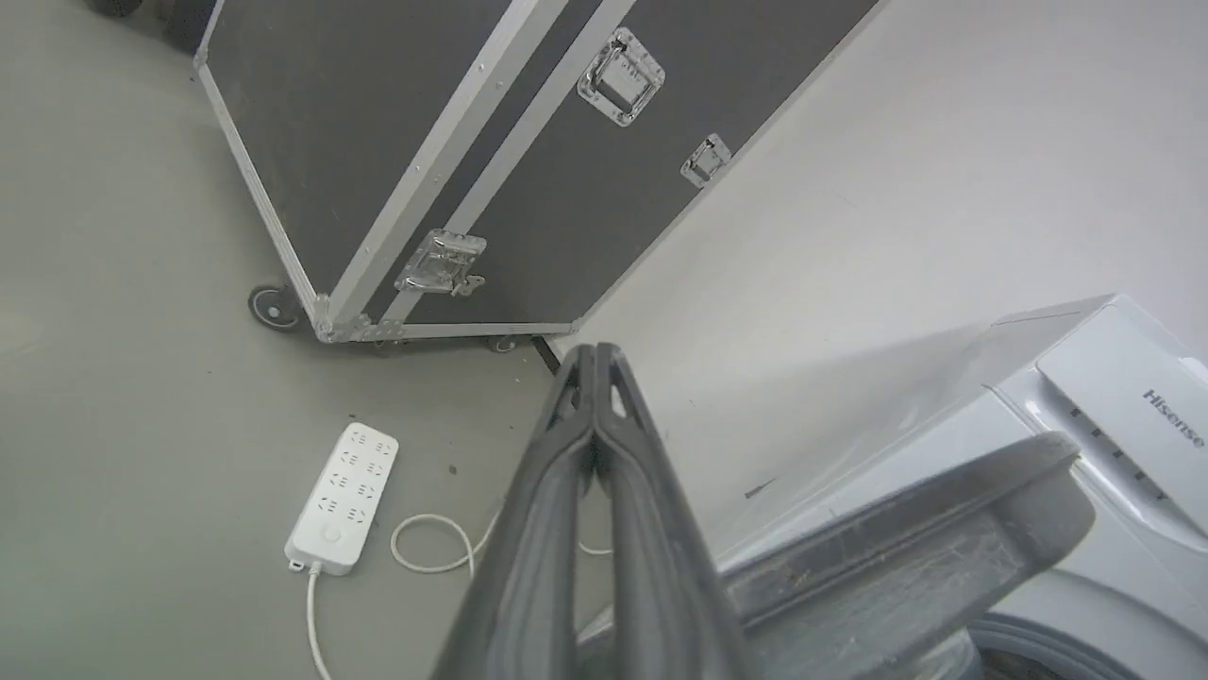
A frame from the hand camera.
how wide the white power strip is?
A. 9.9 cm B. 5.8 cm C. 16.7 cm D. 28.2 cm
-> A
What's the distance from my viewpoint to the black flight case?
A. 105.3 cm B. 166.4 cm C. 66.6 cm
-> C
